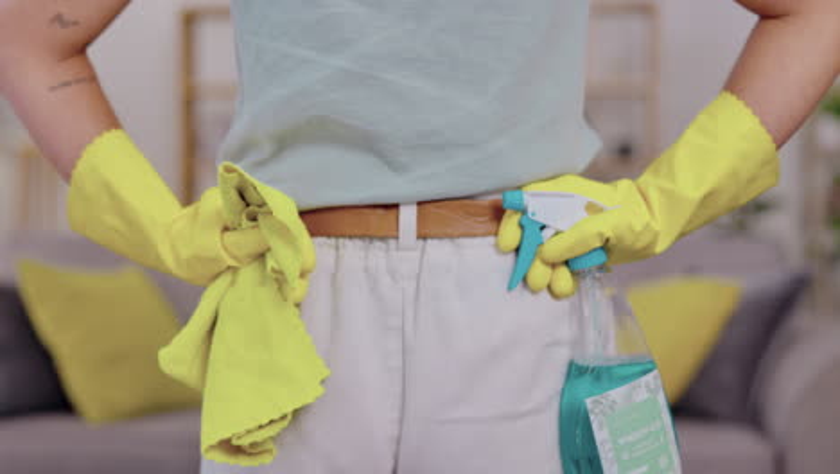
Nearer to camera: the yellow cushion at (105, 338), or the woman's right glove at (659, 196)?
The woman's right glove.
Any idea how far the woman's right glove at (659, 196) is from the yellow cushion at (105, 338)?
Roughly 2.22 m.
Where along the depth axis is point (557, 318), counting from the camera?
Roughly 1.50 m.
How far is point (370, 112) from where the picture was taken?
Roughly 1.48 m.
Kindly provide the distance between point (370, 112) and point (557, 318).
Roughly 0.28 m.
